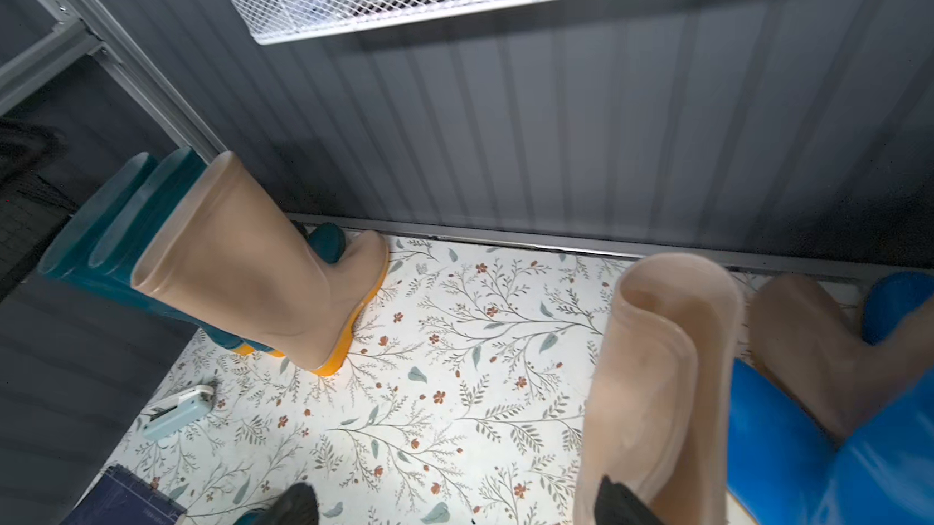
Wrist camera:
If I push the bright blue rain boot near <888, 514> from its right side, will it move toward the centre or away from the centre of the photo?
toward the centre
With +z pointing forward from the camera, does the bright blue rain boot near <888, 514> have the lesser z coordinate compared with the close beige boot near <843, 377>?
yes
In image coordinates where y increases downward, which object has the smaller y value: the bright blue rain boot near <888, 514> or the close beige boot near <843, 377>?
the close beige boot
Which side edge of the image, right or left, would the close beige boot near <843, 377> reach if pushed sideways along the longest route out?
left
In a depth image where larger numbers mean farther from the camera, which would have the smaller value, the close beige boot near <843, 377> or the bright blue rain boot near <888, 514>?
the bright blue rain boot
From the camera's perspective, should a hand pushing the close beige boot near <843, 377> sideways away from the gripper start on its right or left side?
left
